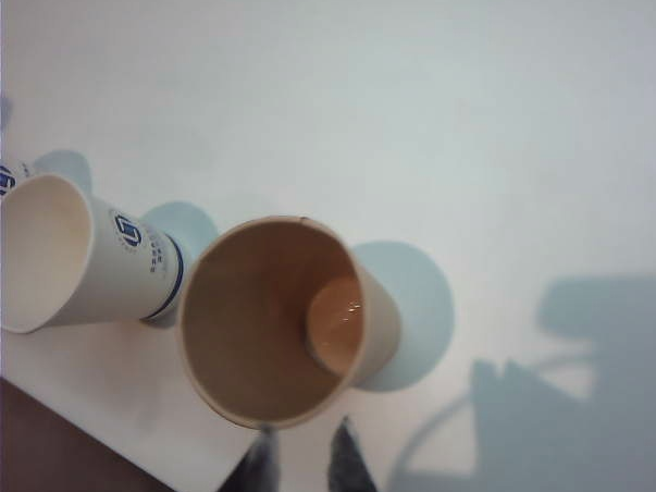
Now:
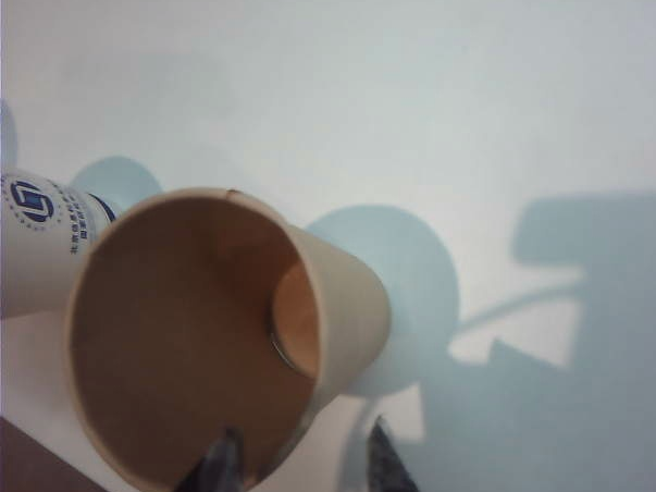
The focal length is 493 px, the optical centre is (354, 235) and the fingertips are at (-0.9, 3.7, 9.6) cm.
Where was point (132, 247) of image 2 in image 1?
[225, 257]
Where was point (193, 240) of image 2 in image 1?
[263, 255]
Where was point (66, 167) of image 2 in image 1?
[137, 208]
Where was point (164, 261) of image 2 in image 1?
[242, 270]
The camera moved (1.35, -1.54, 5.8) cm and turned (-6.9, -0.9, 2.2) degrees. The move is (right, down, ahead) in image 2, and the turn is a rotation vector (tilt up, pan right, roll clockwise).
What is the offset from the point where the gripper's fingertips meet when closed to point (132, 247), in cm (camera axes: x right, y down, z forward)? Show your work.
In image 1: (225, 257)
Lens distortion: small
With the camera's turn undone = (225, 257) rotated by (6.9, 0.9, -2.2) degrees = (233, 202)
Shift in x = 233 - 132 = 101 px
Pixels from centre = 233 - 354 = -121 px
Depth = (focal length × move right - pixels from centre × move ahead) / shift = (493 × 1.35 - (-121) × 5.8) / 101 = (665.55 - (-701.8)) / 101 = 1367.35 / 101 = 13.5 cm
Right of the camera = (x - centre x) × depth / focal length = (132 - 354) × 13.5 / 493 = -6.1 cm
Down from the camera = (y - centre y) × depth / focal length = (247 - 235) × 13.5 / 493 = 0.3 cm
From the fingertips = (right, down, depth) - fingertips = (-6.1, 0.3, 13.5) - (-0.9, 3.7, 9.6) = (-5.2, -3.4, 3.9) cm
Between the fingers? no
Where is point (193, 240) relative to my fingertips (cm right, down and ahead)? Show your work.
In image 1: (263, 255)
Lens distortion: small
With the camera's turn undone = (263, 255) rotated by (6.9, 0.9, -2.2) degrees = (271, 199)
Shift in x = 271 - 193 = 78 px
Pixels from centre = 271 - 354 = -83 px
Depth = (focal length × move right - pixels from centre × move ahead) / shift = (493 × 1.35 - (-83) × 5.8) / 78 = (665.55 - (-481.4)) / 78 = 1146.95 / 78 = 14.7 cm
Right of the camera = (x - centre x) × depth / focal length = (193 - 354) × 14.7 / 493 = -4.8 cm
Down from the camera = (y - centre y) × depth / focal length = (240 - 235) × 14.7 / 493 = 0.1 cm
From the fingertips = (right, down, depth) - fingertips = (-4.8, 0.1, 14.7) - (-0.9, 3.7, 9.6) = (-3.9, -3.6, 5.1) cm
Between the fingers? no
